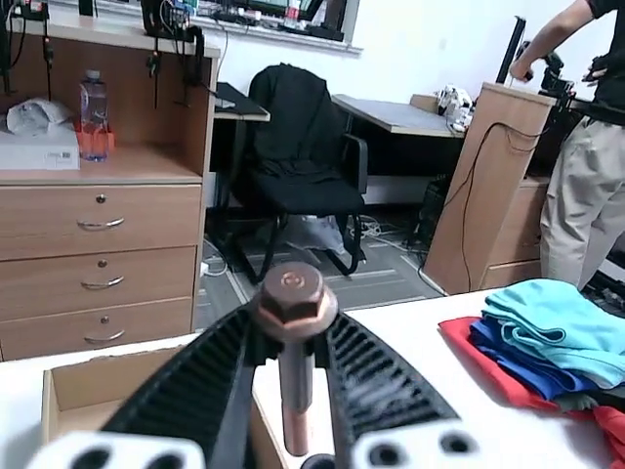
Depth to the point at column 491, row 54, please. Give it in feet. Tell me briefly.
Looks like 8 feet.

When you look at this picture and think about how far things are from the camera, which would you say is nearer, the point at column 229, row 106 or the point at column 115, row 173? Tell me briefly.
The point at column 115, row 173, it seems.

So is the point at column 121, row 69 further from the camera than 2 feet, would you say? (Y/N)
Y

